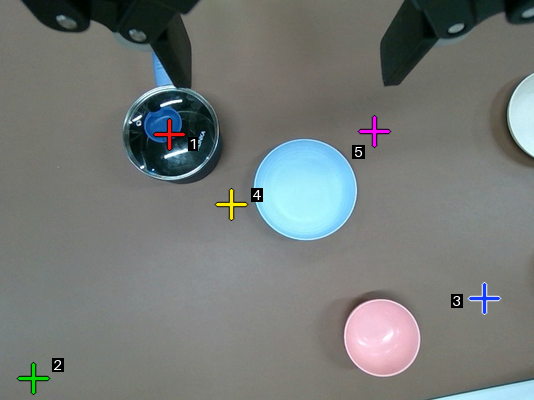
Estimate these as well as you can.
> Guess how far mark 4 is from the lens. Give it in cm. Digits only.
64.8
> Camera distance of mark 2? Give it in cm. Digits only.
61.4
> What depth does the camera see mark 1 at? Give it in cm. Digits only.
53.5
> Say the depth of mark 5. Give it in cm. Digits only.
66.1
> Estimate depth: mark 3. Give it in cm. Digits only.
63.2
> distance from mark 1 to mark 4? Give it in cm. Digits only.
18.8
